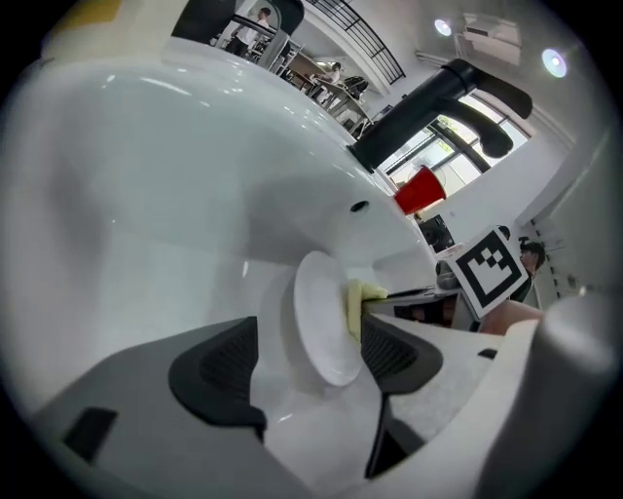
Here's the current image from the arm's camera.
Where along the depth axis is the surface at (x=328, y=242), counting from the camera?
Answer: 18.7 centimetres
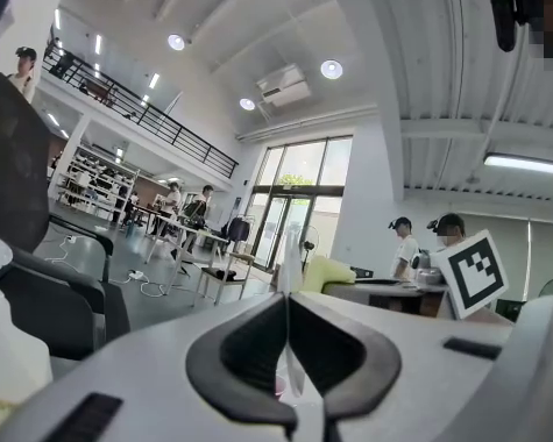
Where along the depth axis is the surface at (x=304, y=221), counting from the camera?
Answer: 476.2 centimetres
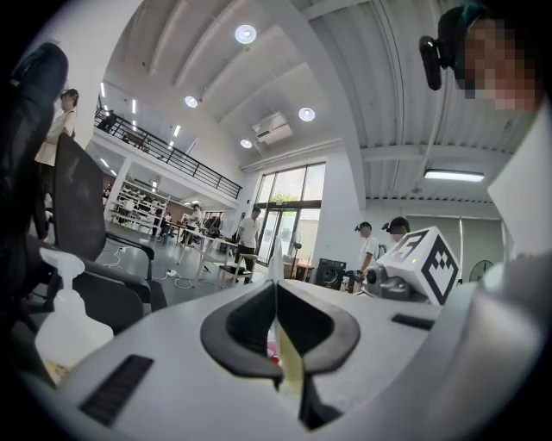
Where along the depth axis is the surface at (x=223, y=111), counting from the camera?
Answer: 441.0 centimetres
